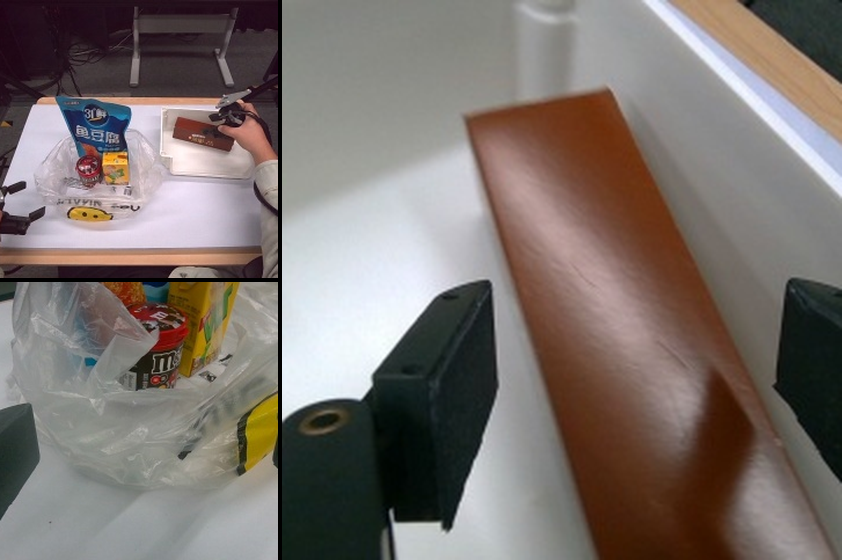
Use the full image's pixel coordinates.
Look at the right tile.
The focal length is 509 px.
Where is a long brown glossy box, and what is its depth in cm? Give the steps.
Pixel: (626, 339)
Endpoints: (547, 388), (715, 307)
Size in pixels = √((715 - 547)² + (388 - 307)²) = 187 px
Actual size ≈ 4.7 cm
Distance from the camera = focal length × actual size / size in pixels = 509 × 4.7 / 187 = 12.8 cm
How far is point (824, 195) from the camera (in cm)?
12.4
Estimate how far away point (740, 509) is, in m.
0.110
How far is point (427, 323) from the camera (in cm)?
8.1
